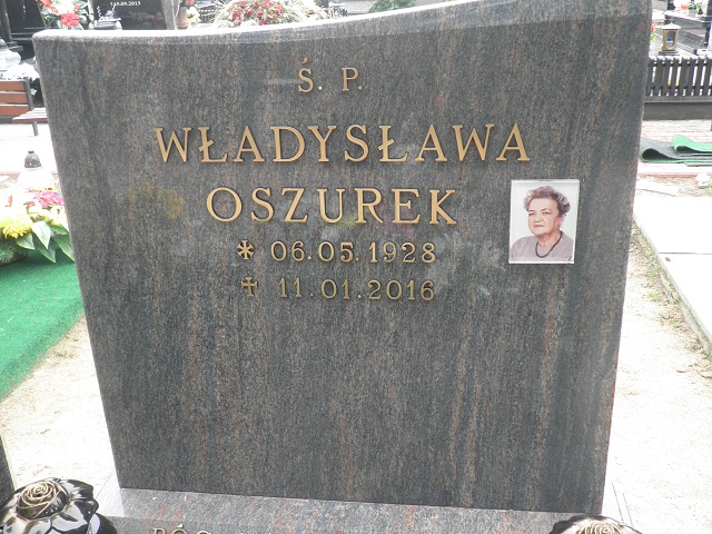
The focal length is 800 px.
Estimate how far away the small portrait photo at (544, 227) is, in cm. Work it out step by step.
Endpoints: (544, 180), (544, 263)
Real size ≈ 11.5 cm
Apparent size = 263 − 180 = 83 px
Distance from the camera = focal length × real size / apparent size = 800 × 11.5 / 83 = 110.8 cm
